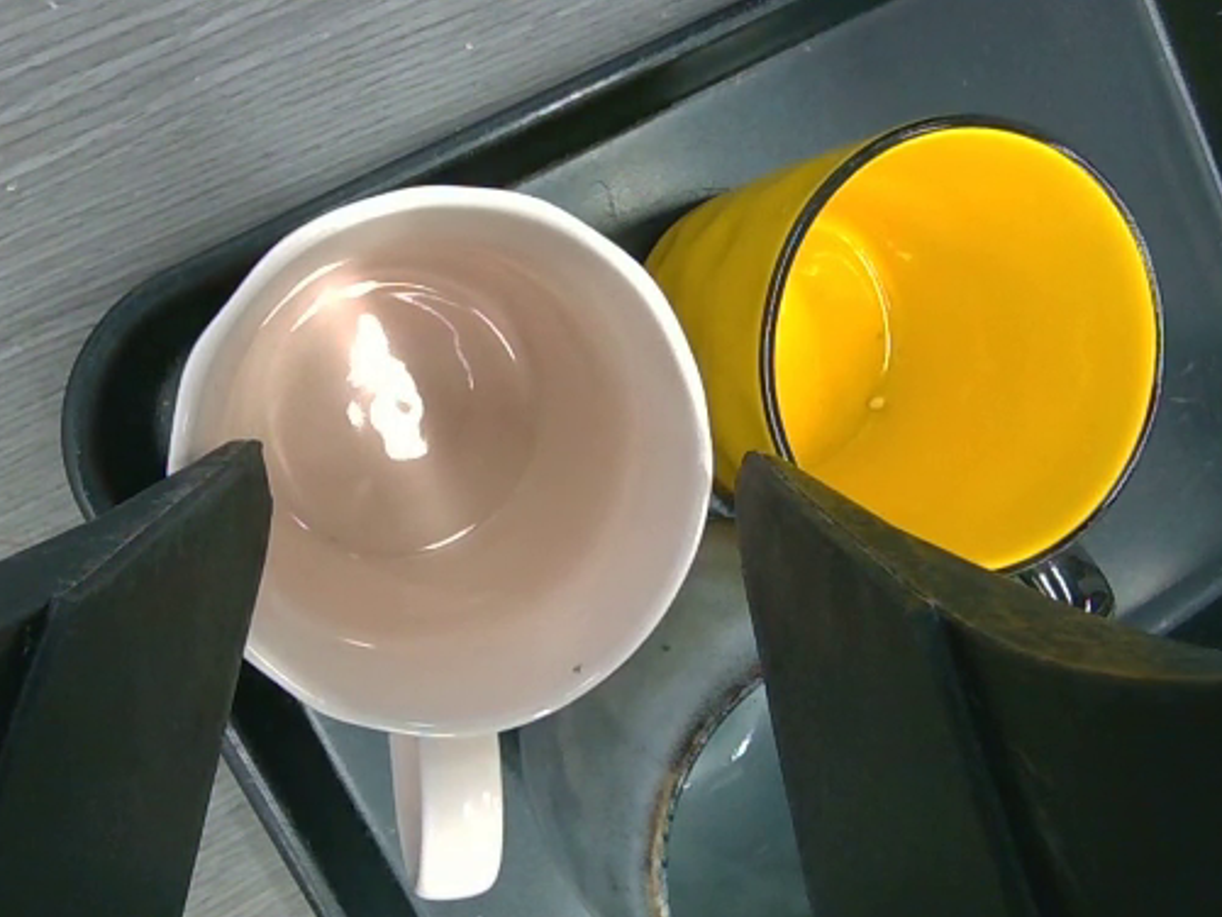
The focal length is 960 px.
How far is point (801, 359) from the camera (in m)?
0.254
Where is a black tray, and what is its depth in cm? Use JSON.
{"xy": [1089, 1], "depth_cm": 28.1}
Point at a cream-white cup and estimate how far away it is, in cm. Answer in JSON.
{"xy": [459, 376], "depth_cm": 23.4}
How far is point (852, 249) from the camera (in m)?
0.255
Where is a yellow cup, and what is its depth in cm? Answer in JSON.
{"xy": [920, 318], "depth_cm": 24.7}
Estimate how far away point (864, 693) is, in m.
0.096
